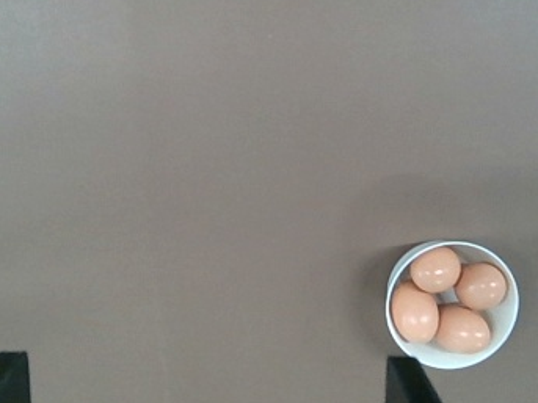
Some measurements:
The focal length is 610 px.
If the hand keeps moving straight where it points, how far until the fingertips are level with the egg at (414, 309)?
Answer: Around 36.3 centimeters
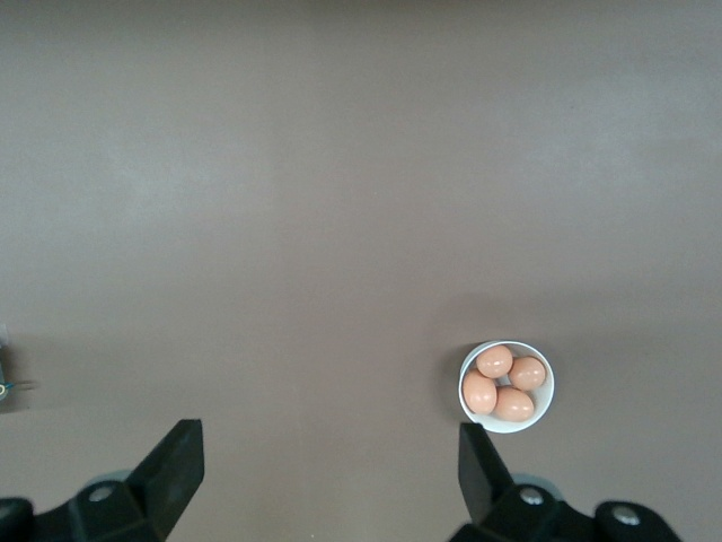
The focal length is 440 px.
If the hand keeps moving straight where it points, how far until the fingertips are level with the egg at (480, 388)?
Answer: Around 36.4 centimeters
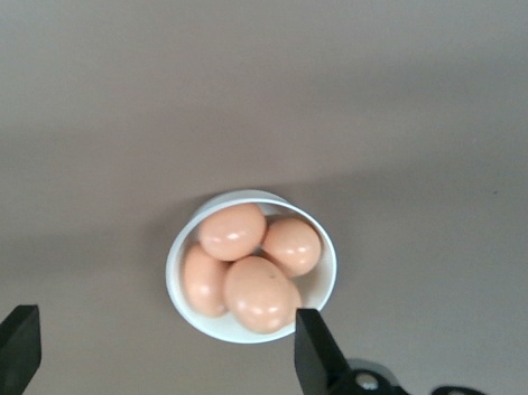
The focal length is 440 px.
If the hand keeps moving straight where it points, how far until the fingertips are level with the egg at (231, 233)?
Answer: Around 14.0 centimeters
